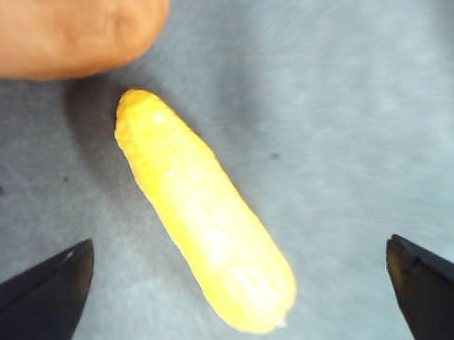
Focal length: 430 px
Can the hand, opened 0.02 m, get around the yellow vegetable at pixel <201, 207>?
no
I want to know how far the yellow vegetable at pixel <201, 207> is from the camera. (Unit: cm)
about 20.2 cm
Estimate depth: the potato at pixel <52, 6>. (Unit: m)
about 0.172 m
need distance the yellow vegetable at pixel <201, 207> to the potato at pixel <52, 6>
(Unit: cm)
about 10.4 cm
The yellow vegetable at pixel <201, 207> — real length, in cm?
about 13.8 cm
